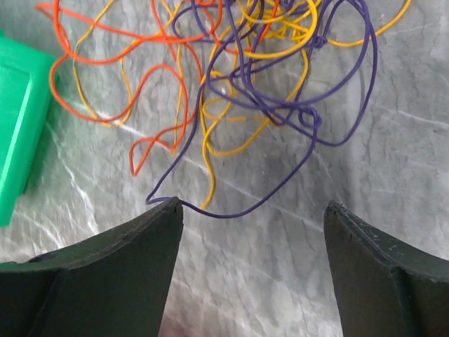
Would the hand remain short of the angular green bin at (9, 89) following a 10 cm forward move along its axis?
no
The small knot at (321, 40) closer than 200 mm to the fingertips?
yes
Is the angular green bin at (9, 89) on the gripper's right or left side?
Going by the photo, left.
